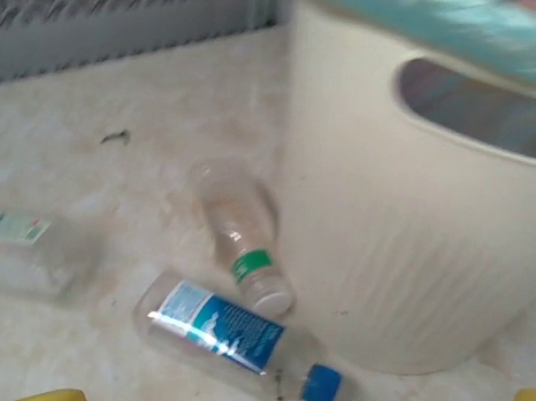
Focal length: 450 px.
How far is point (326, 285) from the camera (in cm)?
33.7
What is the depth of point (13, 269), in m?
0.392
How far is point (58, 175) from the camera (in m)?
0.476
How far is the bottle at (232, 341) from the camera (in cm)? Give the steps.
Actual span: about 16.2 cm
Opposite edges: (139, 300), (338, 389)
Span in the image = sqrt((338 - 139)^2 + (389 - 300)^2) = 218 px
Distance = focal length * actual span / span in the image = 450 * 16.2 / 218 = 33.4 cm
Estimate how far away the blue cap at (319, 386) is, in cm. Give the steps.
Actual span: about 2.4 cm
Opposite edges: (306, 380), (336, 394)
Span in the image = sqrt((336 - 306)^2 + (394 - 380)^2) = 33 px
Distance = focal length * actual span / span in the image = 450 * 2.4 / 33 = 32.7 cm
